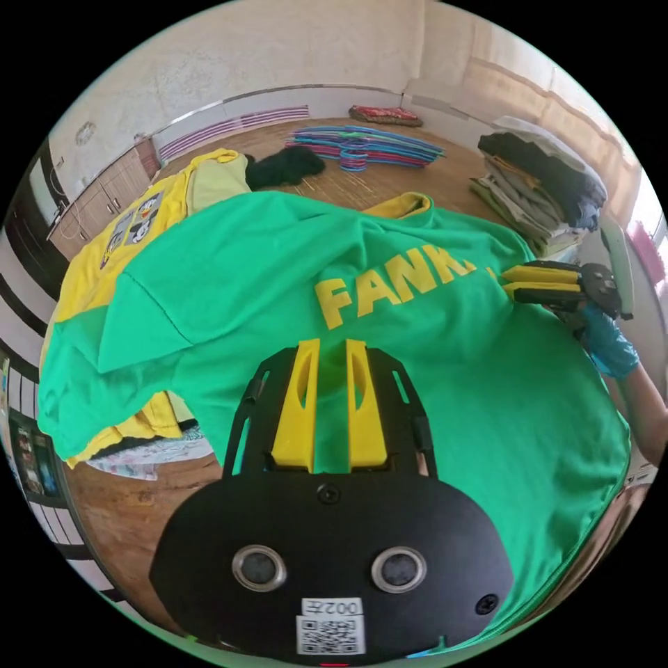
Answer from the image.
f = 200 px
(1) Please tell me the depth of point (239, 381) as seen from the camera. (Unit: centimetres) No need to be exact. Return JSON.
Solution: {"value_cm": 14}
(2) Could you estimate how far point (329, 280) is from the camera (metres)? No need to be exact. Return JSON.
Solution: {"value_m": 0.19}
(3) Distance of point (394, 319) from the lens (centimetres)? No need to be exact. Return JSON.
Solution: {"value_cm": 17}
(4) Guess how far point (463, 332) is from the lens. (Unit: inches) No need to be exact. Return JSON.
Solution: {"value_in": 7}
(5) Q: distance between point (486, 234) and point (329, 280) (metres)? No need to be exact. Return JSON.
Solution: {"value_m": 0.32}
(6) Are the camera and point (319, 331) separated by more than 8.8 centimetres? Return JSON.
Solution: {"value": true}
